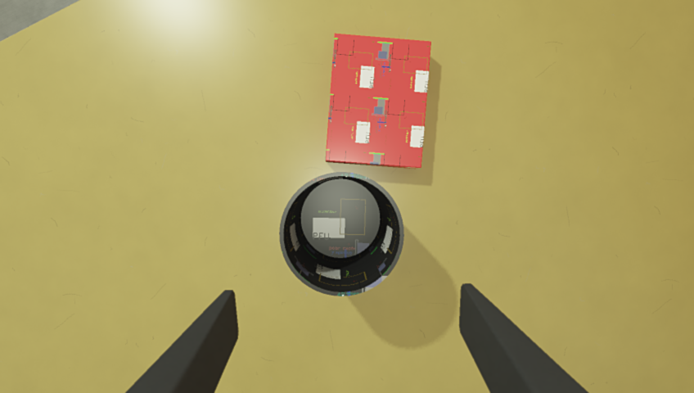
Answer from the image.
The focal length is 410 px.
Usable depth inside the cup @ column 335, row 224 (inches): 4.9
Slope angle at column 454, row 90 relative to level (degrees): 0
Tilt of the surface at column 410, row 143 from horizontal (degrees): 0
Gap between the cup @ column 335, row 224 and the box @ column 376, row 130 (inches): 0.5
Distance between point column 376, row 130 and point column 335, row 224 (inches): 4.1
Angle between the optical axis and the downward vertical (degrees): 3
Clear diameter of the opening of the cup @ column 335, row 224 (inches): 3.3
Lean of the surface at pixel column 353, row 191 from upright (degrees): 90
